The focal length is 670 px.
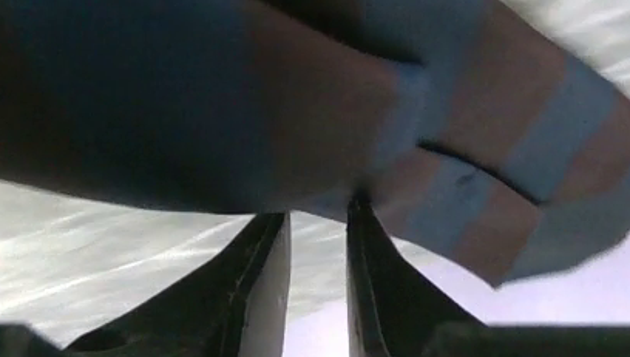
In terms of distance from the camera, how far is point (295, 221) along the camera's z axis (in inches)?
6.49

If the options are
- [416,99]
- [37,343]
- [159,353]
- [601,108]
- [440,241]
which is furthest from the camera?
[440,241]

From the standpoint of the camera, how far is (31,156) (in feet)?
0.301

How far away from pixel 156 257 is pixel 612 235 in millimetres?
132

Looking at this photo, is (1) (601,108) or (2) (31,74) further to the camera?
(1) (601,108)

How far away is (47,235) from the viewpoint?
13.8cm

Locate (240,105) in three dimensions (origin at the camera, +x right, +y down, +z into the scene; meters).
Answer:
(-0.011, -0.011, 0.097)

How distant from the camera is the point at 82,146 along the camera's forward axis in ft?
0.307

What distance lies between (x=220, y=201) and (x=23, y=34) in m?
0.051

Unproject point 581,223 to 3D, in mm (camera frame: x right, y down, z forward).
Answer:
(75, 13, 188)

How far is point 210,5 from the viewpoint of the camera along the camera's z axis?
0.260 ft

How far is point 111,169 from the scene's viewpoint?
100 mm

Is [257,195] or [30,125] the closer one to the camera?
[30,125]

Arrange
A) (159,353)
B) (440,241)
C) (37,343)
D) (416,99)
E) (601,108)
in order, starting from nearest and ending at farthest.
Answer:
(37,343) → (159,353) → (416,99) → (601,108) → (440,241)

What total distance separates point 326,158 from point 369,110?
1.4cm

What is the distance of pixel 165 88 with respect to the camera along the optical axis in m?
0.089

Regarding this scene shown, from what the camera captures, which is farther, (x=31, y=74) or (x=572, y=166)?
(x=572, y=166)

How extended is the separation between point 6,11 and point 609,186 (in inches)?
6.01

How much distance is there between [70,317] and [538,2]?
0.147m

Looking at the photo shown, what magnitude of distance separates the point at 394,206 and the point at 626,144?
61 mm

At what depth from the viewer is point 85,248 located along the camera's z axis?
0.148m

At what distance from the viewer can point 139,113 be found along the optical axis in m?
0.092

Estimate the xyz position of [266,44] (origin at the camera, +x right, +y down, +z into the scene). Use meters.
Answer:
(-0.006, -0.018, 0.087)
